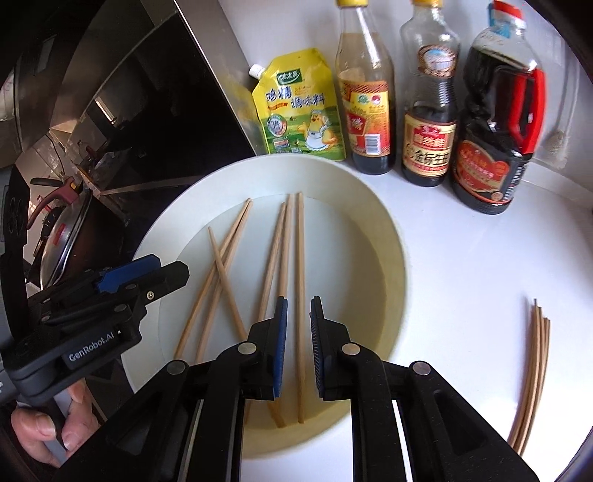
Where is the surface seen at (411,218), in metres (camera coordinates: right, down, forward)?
(0.134, -0.040, 0.245)

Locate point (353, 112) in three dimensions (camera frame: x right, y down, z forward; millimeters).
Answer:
(63, -158, 217)

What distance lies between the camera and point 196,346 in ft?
0.688

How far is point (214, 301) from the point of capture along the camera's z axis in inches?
8.89

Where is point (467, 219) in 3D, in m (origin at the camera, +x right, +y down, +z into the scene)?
(0.208, -0.041, 0.222)

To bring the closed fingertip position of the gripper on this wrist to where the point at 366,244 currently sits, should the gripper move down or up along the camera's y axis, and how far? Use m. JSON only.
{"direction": "up", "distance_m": 0.045}

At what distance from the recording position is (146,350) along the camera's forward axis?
0.197 meters

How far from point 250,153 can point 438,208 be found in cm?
27.5

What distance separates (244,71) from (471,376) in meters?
0.462

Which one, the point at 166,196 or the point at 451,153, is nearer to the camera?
the point at 451,153

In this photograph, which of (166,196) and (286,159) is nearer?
(286,159)

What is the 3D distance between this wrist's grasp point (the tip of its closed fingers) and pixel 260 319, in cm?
8.6

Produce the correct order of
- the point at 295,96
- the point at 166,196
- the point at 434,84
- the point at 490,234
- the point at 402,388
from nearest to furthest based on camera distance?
the point at 402,388, the point at 434,84, the point at 490,234, the point at 295,96, the point at 166,196

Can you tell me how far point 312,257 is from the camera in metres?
0.227

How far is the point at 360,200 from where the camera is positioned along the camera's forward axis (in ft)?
0.656

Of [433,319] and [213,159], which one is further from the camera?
[213,159]

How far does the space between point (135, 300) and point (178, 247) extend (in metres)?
0.199

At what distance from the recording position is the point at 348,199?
0.721 feet

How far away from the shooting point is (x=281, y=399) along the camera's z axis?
0.541 ft

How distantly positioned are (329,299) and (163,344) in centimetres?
20.0

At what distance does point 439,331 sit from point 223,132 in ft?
1.202

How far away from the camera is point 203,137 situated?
12.07 inches

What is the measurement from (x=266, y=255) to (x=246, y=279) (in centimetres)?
3.3

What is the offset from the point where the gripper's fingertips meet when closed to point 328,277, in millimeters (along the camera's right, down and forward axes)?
(27, -13, 83)

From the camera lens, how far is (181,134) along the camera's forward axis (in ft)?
1.006

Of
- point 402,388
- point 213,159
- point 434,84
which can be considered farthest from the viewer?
point 213,159

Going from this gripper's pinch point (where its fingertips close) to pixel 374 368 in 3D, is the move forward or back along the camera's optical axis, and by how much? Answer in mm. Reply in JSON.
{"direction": "back", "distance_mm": 63}
